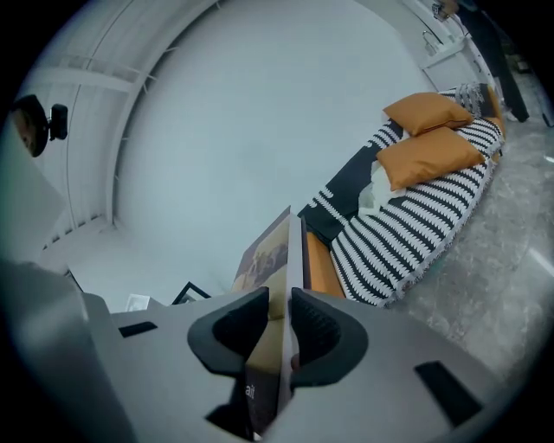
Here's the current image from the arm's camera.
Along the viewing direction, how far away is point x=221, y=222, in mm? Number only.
1165
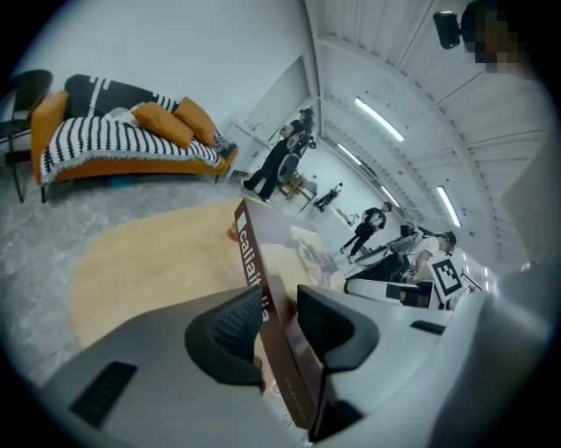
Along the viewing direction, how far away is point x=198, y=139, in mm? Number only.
1145
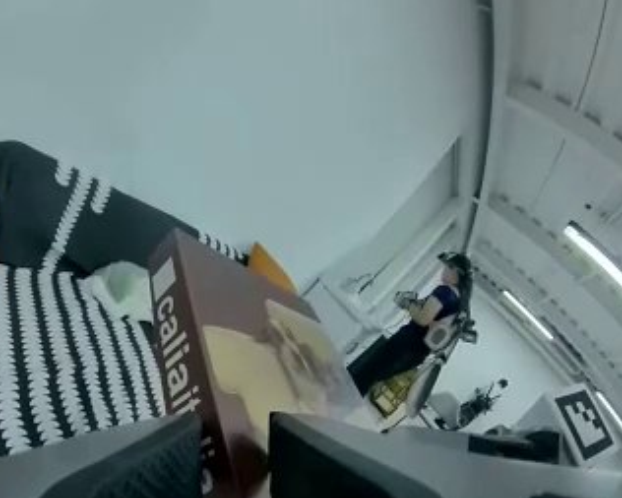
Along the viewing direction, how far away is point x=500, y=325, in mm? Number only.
5715
